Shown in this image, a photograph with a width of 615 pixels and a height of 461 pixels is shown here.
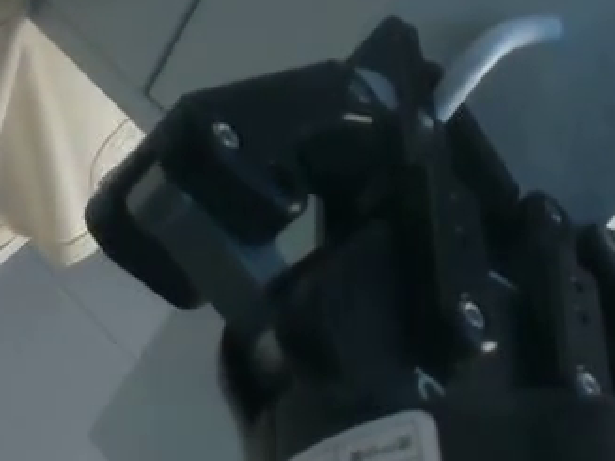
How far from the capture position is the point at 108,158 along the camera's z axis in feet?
2.449

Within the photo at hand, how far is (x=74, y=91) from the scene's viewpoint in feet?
2.094

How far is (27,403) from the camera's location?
1.345 meters

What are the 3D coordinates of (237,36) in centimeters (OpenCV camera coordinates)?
(-3.0, -8.5, 50.1)

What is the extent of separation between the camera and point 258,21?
1.620 feet

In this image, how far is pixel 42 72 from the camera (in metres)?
0.595

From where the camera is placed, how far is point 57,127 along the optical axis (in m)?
0.632

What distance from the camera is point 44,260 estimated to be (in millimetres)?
1401

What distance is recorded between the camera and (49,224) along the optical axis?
26.75 inches

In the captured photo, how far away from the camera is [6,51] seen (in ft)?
1.843

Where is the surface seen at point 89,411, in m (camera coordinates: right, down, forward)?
(-0.258, 0.214, 1.339)

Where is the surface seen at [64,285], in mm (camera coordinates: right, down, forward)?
(-298, 67, 1389)
